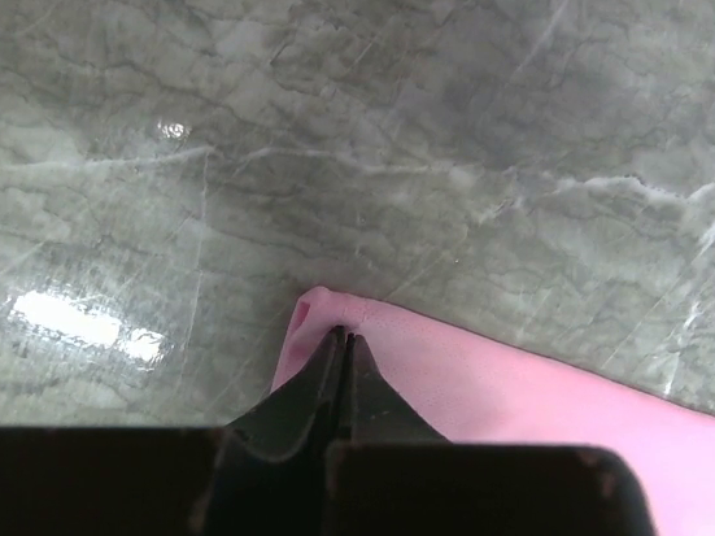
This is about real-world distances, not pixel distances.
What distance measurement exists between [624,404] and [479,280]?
0.08 m

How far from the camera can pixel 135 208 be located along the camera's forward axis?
13.5cm

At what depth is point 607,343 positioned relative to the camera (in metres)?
0.18

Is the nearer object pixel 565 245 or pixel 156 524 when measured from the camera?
pixel 156 524

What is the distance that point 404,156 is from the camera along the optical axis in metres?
0.15

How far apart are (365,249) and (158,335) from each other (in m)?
0.06

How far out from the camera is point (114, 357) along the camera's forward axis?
0.463 ft

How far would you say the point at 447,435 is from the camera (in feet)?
0.55

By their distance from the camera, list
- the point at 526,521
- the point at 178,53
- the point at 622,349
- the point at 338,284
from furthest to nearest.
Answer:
1. the point at 622,349
2. the point at 338,284
3. the point at 178,53
4. the point at 526,521

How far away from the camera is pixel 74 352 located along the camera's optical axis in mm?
139

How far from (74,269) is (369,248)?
80mm

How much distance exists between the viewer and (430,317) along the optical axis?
159mm

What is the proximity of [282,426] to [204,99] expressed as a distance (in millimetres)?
91

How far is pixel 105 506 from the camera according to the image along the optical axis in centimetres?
3.0

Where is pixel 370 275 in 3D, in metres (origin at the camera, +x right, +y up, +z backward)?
(0.004, -0.002, -0.152)

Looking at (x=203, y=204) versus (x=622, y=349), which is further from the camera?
(x=622, y=349)

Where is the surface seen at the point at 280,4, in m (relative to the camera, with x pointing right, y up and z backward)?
(-0.020, 0.068, -0.133)

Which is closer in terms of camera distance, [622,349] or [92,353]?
[92,353]

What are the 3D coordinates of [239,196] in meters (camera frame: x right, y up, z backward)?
(-0.032, 0.019, -0.140)

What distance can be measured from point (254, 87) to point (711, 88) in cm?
14.7

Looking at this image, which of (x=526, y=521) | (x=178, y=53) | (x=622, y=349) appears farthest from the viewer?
(x=622, y=349)

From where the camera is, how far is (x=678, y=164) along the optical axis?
0.549 feet

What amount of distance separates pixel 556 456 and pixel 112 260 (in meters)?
0.13
